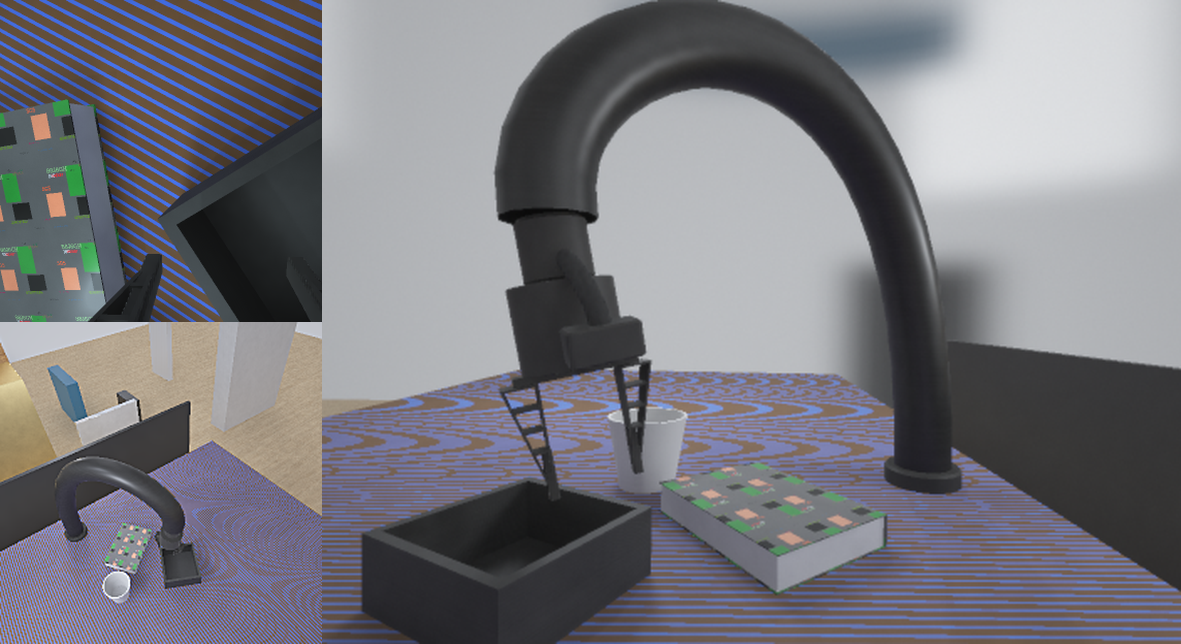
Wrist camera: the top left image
What's the camera's distance to the book @ <32, 221> in cm? Roughly is fine. Digits only.
Answer:
19
What is the distance between the camera and the point at <38, 2> in cm? Roughly is fine. Digits only.
Answer:
20
From the camera, how far is the point at <105, 275> in cm? Roughly is fine. Digits only.
Answer:
18
